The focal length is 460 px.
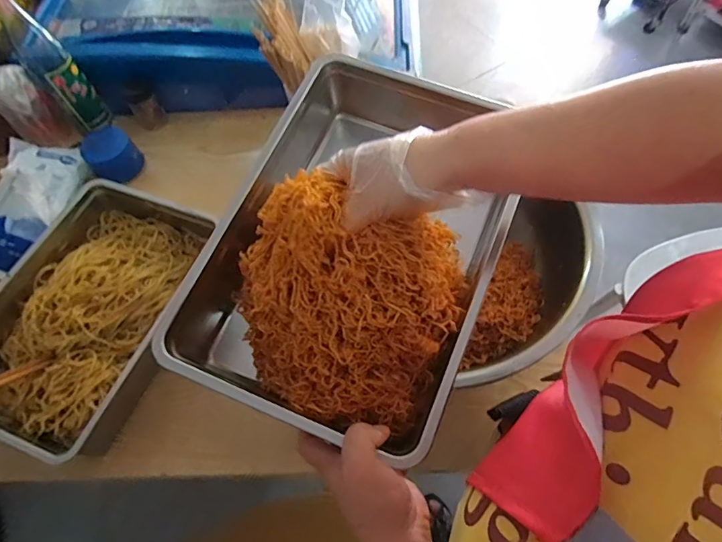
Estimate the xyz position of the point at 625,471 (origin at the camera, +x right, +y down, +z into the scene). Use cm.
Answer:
(11.1, 8.4, 18.8)

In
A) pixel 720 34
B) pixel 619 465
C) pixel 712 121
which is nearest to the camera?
pixel 619 465

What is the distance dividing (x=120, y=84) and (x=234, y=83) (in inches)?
6.98

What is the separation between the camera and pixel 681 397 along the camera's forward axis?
0.613 feet

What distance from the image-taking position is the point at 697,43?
80.32 inches

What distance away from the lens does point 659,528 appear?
167mm

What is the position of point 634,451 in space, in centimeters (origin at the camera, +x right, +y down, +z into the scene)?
(11.6, 7.6, 19.0)

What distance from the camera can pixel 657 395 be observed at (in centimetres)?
19.6

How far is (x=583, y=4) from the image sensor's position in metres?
2.116

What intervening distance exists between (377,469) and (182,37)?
73.5 cm

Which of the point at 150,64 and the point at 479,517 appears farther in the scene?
the point at 150,64

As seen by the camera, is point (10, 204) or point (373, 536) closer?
point (373, 536)

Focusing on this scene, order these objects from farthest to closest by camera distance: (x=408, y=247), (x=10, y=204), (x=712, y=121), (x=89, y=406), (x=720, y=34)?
(x=720, y=34) → (x=10, y=204) → (x=89, y=406) → (x=408, y=247) → (x=712, y=121)

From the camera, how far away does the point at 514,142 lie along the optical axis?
0.292 metres

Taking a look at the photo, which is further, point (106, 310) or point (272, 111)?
point (272, 111)

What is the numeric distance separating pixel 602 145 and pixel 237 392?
302mm

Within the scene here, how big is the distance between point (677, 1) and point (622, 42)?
0.255 meters

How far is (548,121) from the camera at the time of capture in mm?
286

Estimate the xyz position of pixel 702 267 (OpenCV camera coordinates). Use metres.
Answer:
(0.160, -0.001, 0.208)

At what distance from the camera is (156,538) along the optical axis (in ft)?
3.804

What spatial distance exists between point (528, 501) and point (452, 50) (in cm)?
200.1

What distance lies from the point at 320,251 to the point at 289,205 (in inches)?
1.55

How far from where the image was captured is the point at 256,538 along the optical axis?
1.260 m
